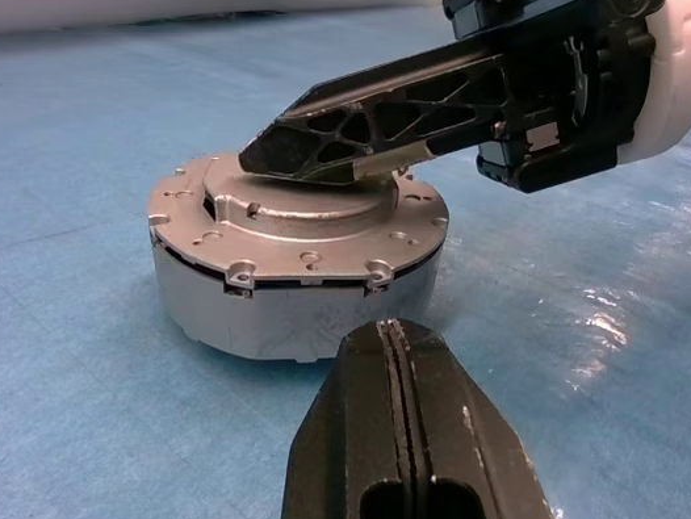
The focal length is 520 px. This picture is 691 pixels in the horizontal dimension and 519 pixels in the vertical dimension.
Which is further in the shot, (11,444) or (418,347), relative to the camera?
(11,444)

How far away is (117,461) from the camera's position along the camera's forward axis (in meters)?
0.128

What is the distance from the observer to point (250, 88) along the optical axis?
0.392m

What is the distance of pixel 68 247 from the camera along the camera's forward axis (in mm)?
203

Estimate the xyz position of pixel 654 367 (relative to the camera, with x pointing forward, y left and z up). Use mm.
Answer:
(174, -106, -37)

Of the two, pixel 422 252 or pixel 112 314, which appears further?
pixel 112 314

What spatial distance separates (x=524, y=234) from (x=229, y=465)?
169 millimetres

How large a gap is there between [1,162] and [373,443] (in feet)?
0.921

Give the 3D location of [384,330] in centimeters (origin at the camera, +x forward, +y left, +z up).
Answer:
(8.9, -0.7, -1.2)

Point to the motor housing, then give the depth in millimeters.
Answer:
[294,302], 133 millimeters

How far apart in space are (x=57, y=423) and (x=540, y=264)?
0.184m

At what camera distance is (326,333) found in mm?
140

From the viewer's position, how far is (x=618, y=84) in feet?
0.408

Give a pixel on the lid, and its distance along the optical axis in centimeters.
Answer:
(300,220), 13.7 centimeters

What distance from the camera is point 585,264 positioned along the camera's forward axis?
22.0cm

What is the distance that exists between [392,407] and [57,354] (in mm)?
130

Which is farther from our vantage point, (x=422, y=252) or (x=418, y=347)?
(x=422, y=252)

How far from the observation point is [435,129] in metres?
0.135

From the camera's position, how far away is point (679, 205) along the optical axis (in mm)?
285
